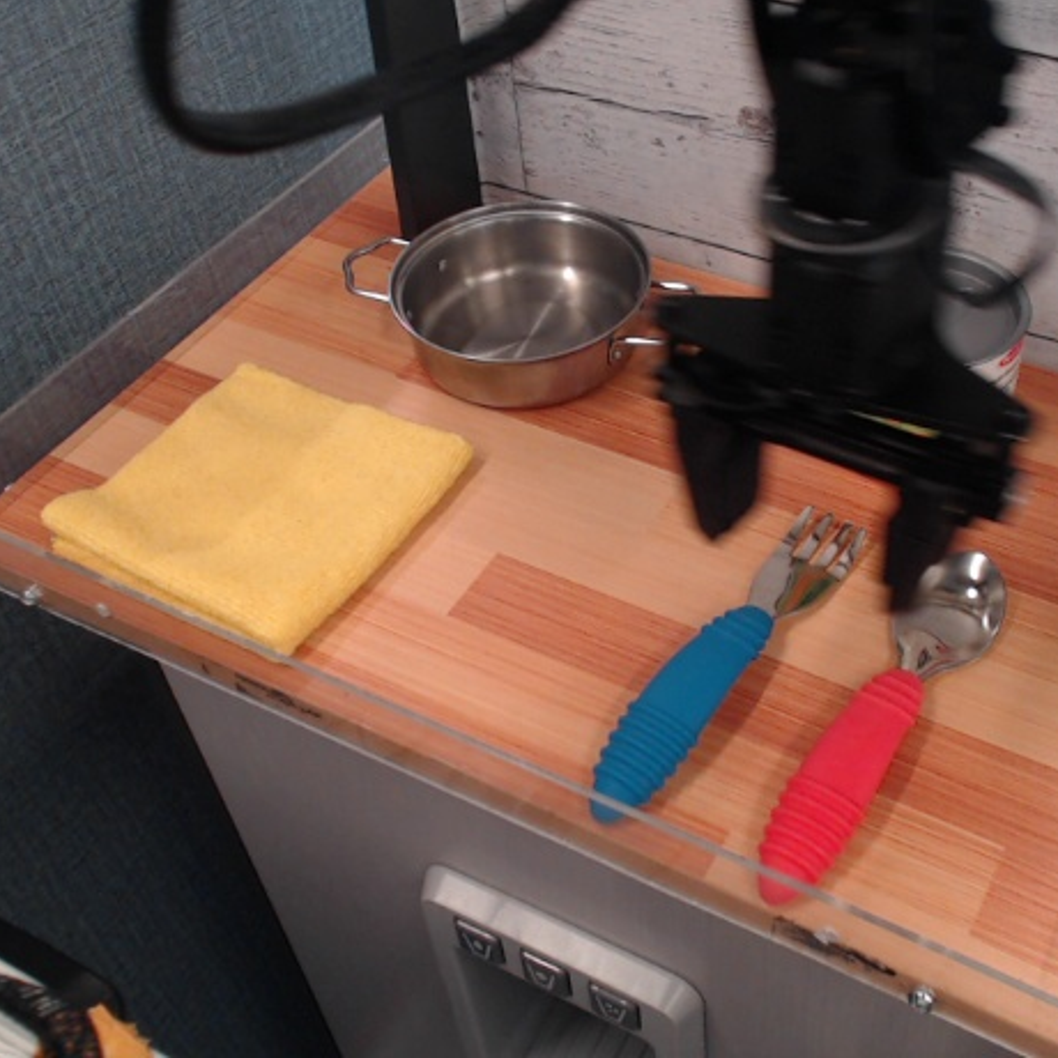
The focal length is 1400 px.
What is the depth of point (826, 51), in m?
0.293
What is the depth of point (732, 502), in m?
0.392
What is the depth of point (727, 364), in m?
0.365
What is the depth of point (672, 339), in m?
0.366
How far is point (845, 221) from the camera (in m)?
0.304
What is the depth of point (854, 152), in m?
0.292
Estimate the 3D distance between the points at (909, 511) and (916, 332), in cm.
4.5
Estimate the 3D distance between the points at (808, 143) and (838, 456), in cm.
8.9
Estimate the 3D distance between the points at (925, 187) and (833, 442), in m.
0.072
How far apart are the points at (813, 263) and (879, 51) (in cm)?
4.6
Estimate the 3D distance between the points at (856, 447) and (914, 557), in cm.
3.1
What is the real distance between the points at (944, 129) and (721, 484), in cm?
12.4
